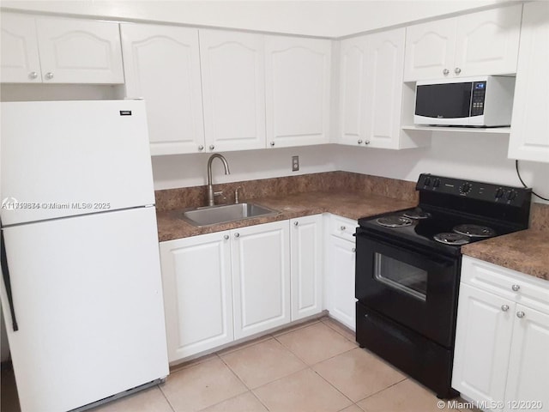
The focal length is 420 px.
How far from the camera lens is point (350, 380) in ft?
7.82

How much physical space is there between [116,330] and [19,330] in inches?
17.0

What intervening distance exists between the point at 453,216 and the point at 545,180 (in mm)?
531

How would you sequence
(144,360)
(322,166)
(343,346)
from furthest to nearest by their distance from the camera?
1. (322,166)
2. (343,346)
3. (144,360)

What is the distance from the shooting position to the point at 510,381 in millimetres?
1891

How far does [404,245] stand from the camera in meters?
2.26

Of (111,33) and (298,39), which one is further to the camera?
(298,39)

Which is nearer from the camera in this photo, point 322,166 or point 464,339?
point 464,339

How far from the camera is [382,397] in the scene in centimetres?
223

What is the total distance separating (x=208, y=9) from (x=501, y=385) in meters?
2.60

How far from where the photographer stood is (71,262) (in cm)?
195

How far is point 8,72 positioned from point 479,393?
9.13 feet

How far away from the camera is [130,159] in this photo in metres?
2.02

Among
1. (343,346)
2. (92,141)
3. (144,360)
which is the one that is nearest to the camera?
(92,141)

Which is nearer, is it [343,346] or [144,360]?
[144,360]

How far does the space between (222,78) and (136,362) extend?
1726 millimetres

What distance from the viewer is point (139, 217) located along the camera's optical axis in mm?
2096

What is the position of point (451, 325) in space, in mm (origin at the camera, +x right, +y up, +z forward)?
(879, -594, 2070)

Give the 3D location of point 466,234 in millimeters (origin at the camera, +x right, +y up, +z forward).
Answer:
(1010, -151, 2197)

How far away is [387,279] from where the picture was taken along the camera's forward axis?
7.98 ft

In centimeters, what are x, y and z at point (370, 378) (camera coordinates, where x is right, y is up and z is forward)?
(55, -99, 240)

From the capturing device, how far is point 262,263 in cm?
266

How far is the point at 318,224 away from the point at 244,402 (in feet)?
3.95
